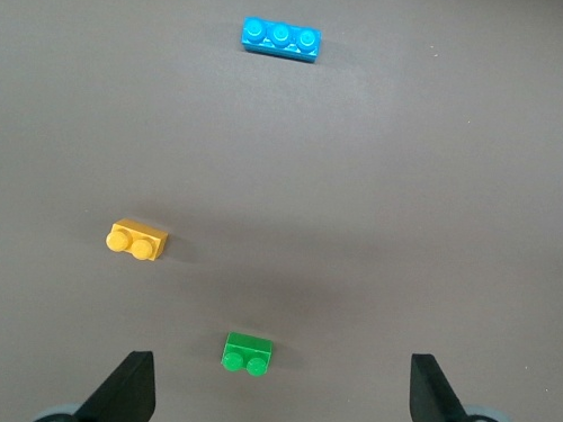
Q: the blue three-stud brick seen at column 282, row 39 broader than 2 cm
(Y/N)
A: Y
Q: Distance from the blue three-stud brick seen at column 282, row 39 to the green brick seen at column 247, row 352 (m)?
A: 0.406 m
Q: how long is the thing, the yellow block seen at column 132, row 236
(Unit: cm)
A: 6.7 cm
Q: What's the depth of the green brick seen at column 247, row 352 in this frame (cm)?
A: 58.5 cm
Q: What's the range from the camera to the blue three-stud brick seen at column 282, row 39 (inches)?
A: 20.5 in
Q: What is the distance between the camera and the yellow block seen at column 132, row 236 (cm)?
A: 55.2 cm
